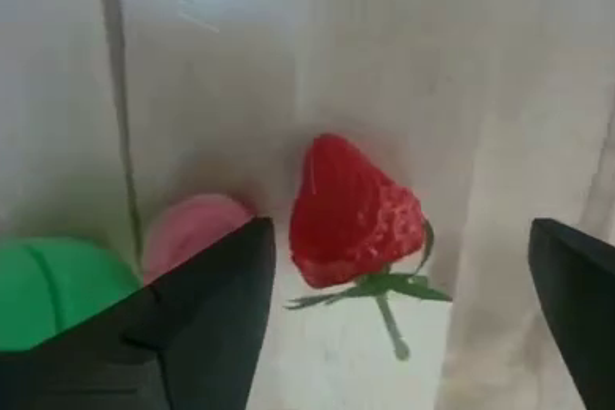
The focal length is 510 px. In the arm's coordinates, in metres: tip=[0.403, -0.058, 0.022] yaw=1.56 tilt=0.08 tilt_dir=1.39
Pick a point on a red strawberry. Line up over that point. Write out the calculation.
Red strawberry: at (352, 232)
Going straight down, the gripper lands at: (420, 243)
Error right in the image ≈ -0.015 m
Error up in the image ≈ 0.005 m
Image right, in the arm's axes = (cos(yaw), sin(yaw)) = (cos(1.56), sin(1.56)) = (0.011, 1.000)
Image up, in the arm's axes = (-sin(yaw), cos(yaw)) = (-1.000, 0.011)
Move = error right * image right + error up * image up = -0.015 * (0.011, 1.000) + 0.005 * (-1.000, 0.011) = (-0.005, -0.015) m
Goal = tip + move = (0.403, -0.058) + (-0.005, -0.015) = (0.398, -0.073) m
Length of the move = sqrt((-0.005)^2 + (-0.015)^2) = 0.016 m
Lined up before moving (within 0.02 m)? 0.016 < 0.02, so yes
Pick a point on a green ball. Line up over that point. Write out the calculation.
Green ball: at (10, 295)
Going straight down, the gripper lands at: (420, 243)
Error right in the image ≈ -0.079 m
Error up in the image ≈ -0.002 m
Image right, in the arm's axes = (cos(yaw), sin(yaw)) = (cos(1.56), sin(1.56)) = (0.011, 1.000)
Image up, in the arm's axes = (-sin(yaw), cos(yaw)) = (-1.000, 0.011)
Move = error right * image right + error up * image up = -0.079 * (0.011, 1.000) + (-0.002) * (-1.000, 0.011) = (0.001, -0.079) m
Goal = tip + move = (0.403, -0.058) + (0.001, -0.079) = (0.404, -0.137) m
Length of the move = sqrt(0.001^2 + (-0.079)^2) = 0.079 m
Lined up before moving (within 0.02 m)? 0.079 >= 0.02, so no
